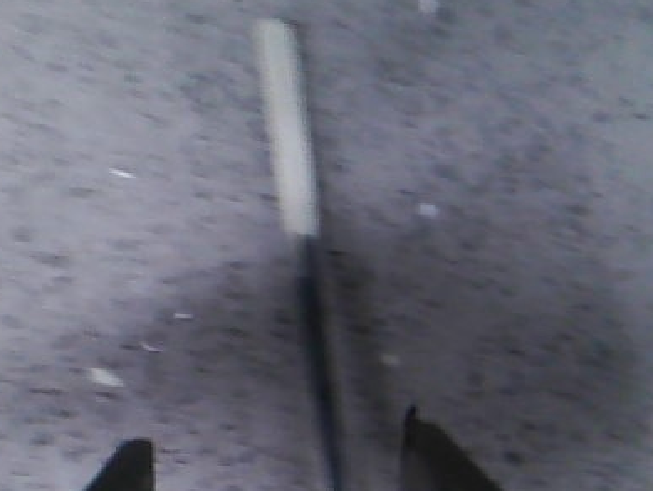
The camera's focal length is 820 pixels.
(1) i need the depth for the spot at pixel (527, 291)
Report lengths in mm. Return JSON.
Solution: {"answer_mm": 205}
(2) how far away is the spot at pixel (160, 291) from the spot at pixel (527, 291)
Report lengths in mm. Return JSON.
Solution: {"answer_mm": 89}
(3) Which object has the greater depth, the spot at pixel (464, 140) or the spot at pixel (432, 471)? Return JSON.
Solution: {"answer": "spot at pixel (464, 140)"}
